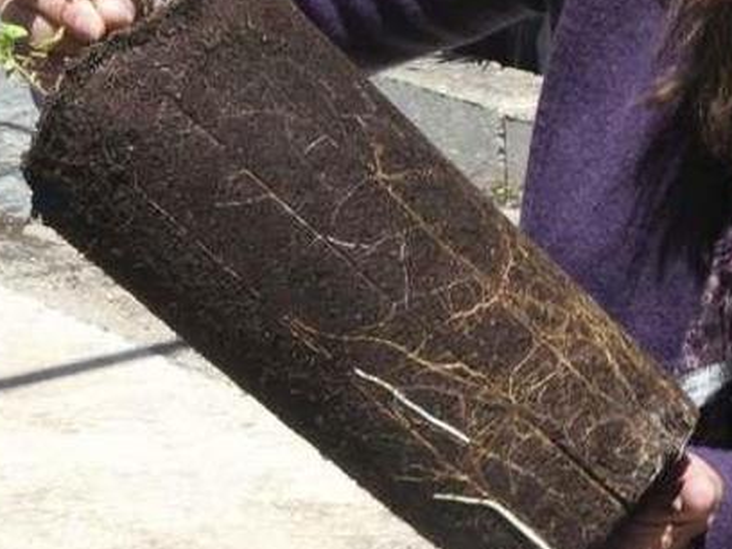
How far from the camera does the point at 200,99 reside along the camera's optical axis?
1.71 m

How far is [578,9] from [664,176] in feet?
0.53

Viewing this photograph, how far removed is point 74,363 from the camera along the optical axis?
460 centimetres

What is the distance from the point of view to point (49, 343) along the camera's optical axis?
469cm

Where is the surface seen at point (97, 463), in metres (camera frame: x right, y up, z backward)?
(-0.44, -0.31, -4.15)

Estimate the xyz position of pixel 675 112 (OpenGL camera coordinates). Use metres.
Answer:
(0.25, 0.13, -2.01)

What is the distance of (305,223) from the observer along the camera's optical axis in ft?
5.67

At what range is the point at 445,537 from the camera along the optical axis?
6.05 feet

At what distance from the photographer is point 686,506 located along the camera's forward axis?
71.5 inches

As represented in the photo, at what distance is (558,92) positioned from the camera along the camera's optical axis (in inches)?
82.2

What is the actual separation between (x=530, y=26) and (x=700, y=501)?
4.97 m

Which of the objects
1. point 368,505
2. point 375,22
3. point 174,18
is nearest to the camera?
point 174,18

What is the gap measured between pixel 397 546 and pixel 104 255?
2.19 meters

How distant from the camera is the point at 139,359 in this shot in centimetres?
461

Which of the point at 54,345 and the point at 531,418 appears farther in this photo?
the point at 54,345

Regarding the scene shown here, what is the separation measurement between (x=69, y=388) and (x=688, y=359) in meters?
2.62

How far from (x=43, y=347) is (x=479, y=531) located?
2.93 meters

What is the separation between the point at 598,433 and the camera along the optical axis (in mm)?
1775

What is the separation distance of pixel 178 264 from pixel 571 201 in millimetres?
454

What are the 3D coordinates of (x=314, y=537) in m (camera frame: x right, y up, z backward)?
(-0.08, -0.41, -3.90)

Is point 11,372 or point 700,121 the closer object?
point 700,121

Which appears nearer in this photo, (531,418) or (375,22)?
(531,418)

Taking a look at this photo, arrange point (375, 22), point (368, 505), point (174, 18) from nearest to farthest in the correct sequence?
point (174, 18), point (375, 22), point (368, 505)
